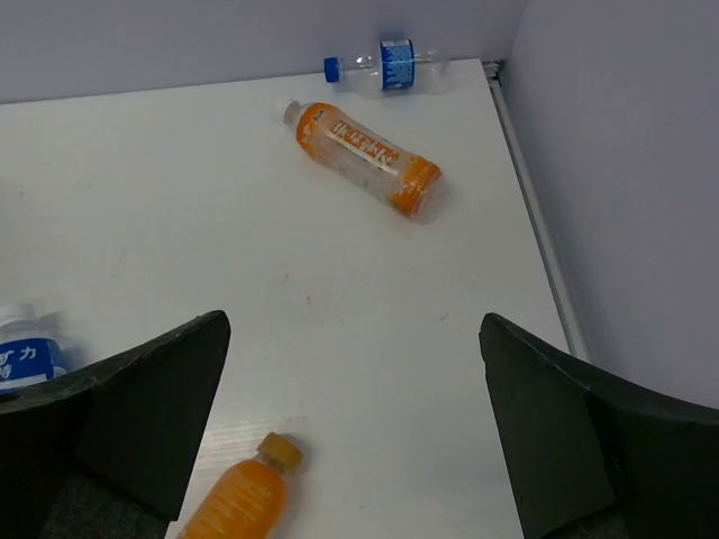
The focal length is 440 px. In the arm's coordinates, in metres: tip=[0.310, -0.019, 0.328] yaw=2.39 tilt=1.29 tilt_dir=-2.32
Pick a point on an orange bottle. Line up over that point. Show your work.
Orange bottle: at (243, 505)
Going straight down, the gripper lands at: (370, 416)
Error right in the picture: about -0.099 m
Error up in the picture: about -0.075 m
Picture right, in the arm's axes = (cos(yaw), sin(yaw)) = (cos(2.39), sin(2.39)) = (-0.731, 0.683)
Picture up, in the arm's axes = (-sin(yaw), cos(yaw)) = (-0.683, -0.731)
Move = error right * picture right + error up * picture up = -0.099 * (-0.731, 0.683) + (-0.075) * (-0.683, -0.731) = (0.124, -0.013) m
Goal = tip + move = (0.310, -0.019) + (0.124, -0.013) = (0.434, -0.032) m
Distance to move = sqrt(0.124^2 + (-0.013)^2) = 0.125 m
Lined up before the move (within 0.02 m)? 0.125 >= 0.02, so no
